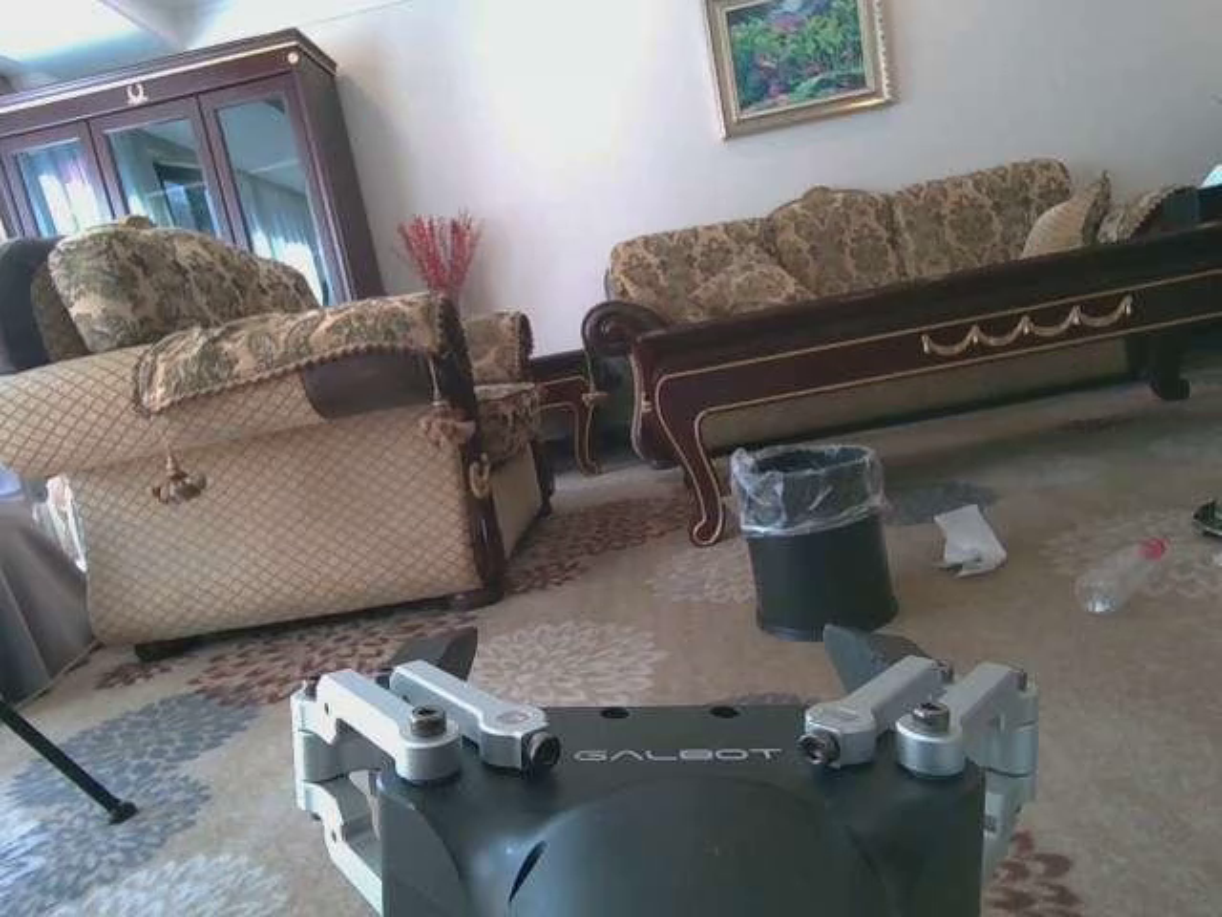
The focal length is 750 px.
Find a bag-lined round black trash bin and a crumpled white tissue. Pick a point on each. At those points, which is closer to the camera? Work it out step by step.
Bag-lined round black trash bin: at (816, 537), depth ≈ 109.6 cm
Crumpled white tissue: at (969, 537), depth ≈ 128.7 cm
Depths: 109.6 < 128.7
Closer to the camera: bag-lined round black trash bin
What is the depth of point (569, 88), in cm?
350.6
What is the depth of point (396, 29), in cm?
349.9
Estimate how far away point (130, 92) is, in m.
3.183
